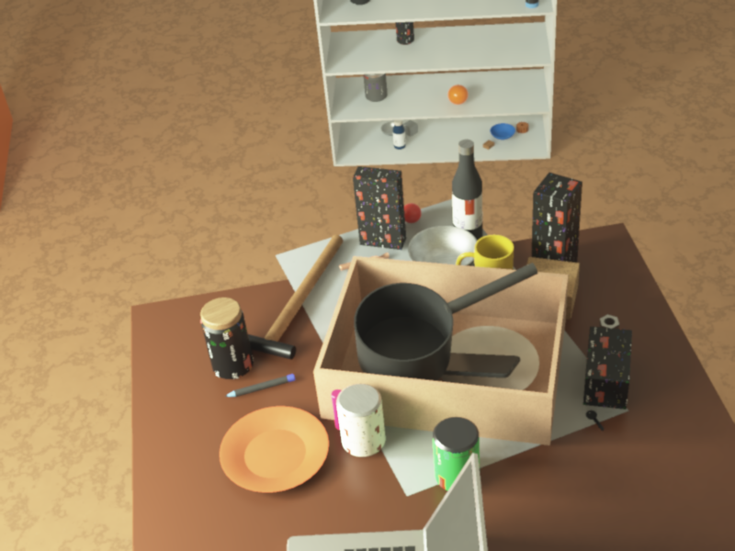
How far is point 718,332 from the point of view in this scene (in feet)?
10.805

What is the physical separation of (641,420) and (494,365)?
26.5 cm

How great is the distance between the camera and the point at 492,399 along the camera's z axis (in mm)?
1809

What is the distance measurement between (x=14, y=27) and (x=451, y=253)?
3.547 metres

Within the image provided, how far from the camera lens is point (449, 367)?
6.352ft

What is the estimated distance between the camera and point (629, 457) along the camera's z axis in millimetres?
1824

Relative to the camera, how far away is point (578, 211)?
209.8 cm

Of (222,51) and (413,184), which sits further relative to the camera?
(222,51)

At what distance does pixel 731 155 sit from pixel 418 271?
89.61 inches

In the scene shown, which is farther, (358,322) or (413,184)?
(413,184)

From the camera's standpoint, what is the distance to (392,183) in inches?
84.64

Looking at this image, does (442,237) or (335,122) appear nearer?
(442,237)

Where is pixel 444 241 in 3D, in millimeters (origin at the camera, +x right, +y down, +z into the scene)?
(156, -68, 2245)

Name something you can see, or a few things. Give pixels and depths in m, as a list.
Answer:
- bottle (468, 192): 2.169 m
- bowl (442, 245): 2.245 m

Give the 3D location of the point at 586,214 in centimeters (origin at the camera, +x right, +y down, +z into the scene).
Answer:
(74.7, -20.8, 375.5)

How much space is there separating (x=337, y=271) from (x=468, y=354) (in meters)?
0.382

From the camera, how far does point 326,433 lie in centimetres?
188.8

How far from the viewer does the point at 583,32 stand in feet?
15.263
